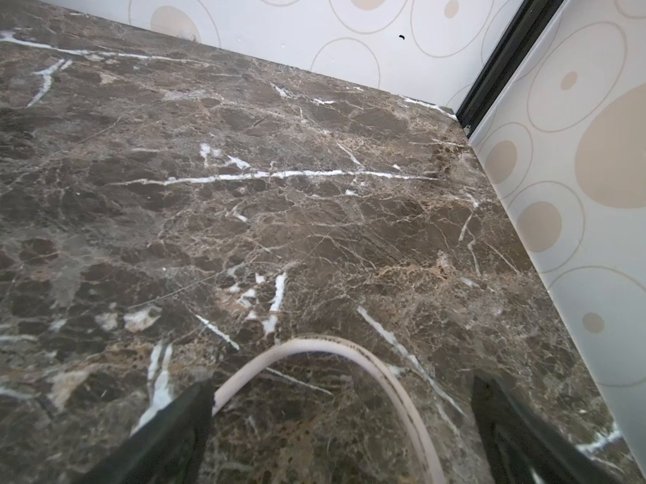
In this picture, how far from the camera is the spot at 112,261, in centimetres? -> 16.8
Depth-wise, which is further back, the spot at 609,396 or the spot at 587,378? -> spot at 609,396
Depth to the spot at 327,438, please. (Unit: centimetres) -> 13.9
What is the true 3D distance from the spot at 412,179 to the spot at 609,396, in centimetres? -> 25.7
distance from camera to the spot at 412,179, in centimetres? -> 27.2
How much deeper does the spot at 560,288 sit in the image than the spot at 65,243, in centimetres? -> 10.7
